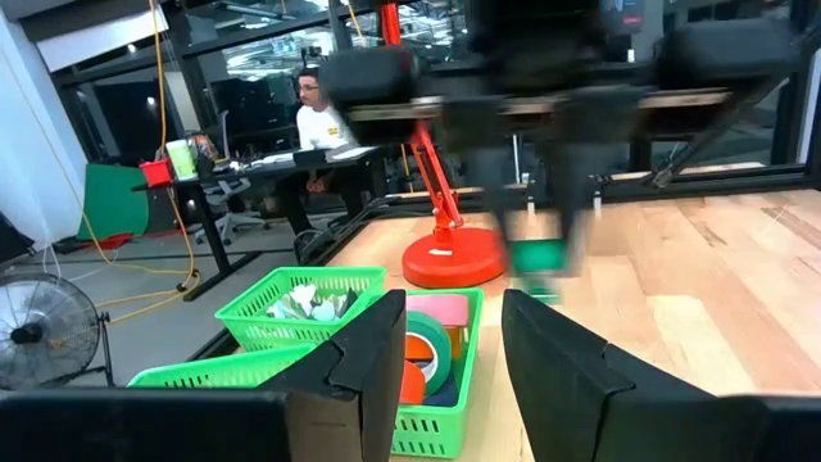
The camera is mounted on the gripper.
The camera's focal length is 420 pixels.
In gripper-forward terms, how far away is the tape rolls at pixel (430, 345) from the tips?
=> 168 millimeters
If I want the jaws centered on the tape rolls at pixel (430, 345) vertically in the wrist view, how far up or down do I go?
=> 130 millimeters down
